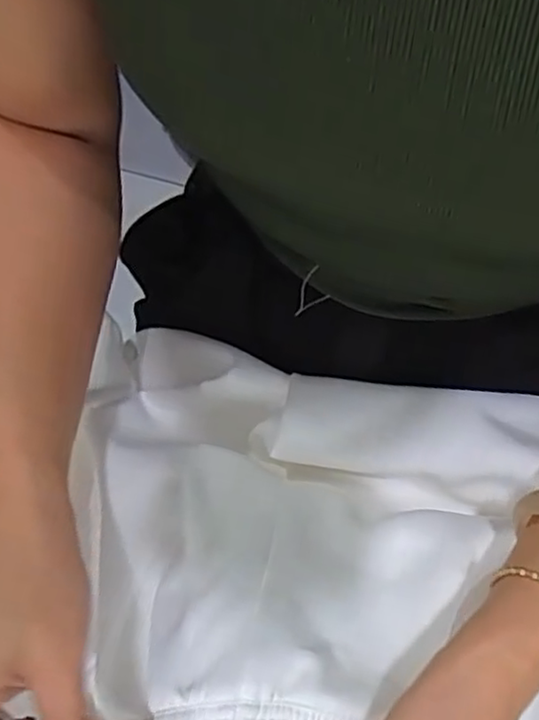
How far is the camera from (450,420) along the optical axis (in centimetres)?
36.6

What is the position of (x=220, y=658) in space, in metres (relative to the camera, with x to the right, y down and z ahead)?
(-0.024, 0.148, 0.310)

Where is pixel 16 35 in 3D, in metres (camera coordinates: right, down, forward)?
(-0.101, -0.129, 0.332)

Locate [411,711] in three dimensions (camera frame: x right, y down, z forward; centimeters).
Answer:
(5.5, 13.6, 23.0)

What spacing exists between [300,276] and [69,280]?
0.385 feet

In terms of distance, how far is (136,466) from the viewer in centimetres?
37.7

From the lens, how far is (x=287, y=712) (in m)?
0.29

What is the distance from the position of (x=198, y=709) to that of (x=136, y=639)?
0.200 feet

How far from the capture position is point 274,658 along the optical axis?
0.996 ft

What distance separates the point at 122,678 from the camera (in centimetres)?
33.0

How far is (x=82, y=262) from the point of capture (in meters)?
0.37

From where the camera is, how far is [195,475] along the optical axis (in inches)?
15.04

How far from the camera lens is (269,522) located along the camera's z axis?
36.3 centimetres

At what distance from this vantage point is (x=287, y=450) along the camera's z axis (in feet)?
1.25
